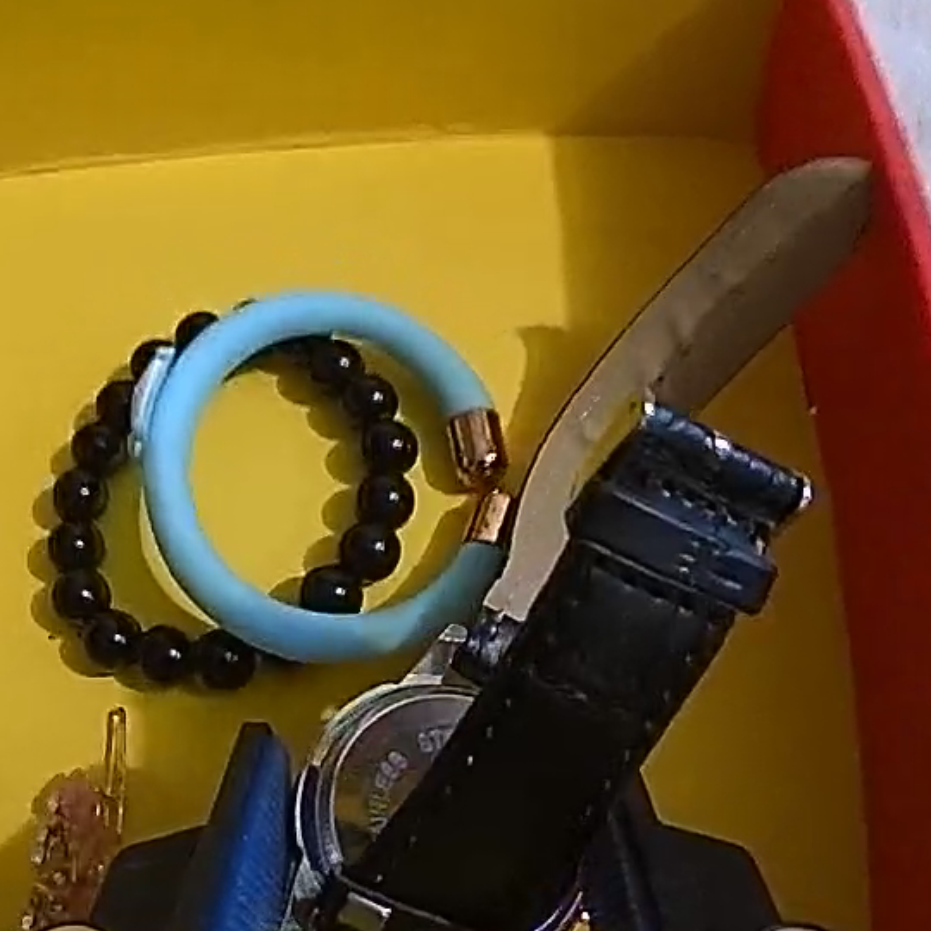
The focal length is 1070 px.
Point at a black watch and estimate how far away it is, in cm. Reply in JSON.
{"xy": [449, 800], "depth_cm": 10.3}
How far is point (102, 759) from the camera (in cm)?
15.9
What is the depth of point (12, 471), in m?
0.187
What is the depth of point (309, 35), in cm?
19.8
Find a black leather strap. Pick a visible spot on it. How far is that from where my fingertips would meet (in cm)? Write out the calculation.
Where the fingertips would meet: pixel (436, 783), depth ≈ 12.9 cm
Black leather strap: pixel (680, 512), depth ≈ 9.4 cm
Forward = object depth - fingertip depth = 9.4 - 12.9 = -3.5 cm
Right of the fingertips ≈ 2.1 cm
Down from the fingertips ≈ -3.4 cm
Distance = √(forward² + right² + down²) = √((-3.5)² + 2.1² + (-3.4)²) = 5.3 cm
